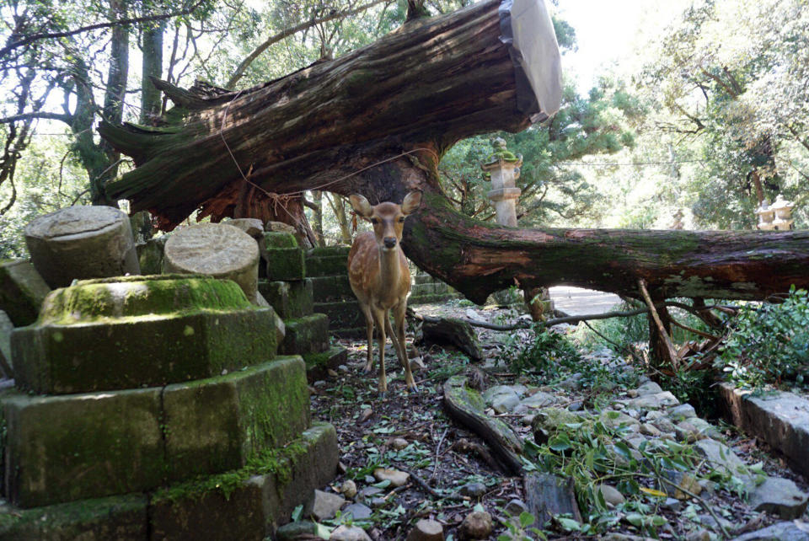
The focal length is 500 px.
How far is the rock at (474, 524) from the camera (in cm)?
204.5
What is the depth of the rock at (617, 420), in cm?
304.9
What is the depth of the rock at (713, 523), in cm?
209.8
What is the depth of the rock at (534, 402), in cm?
375.0
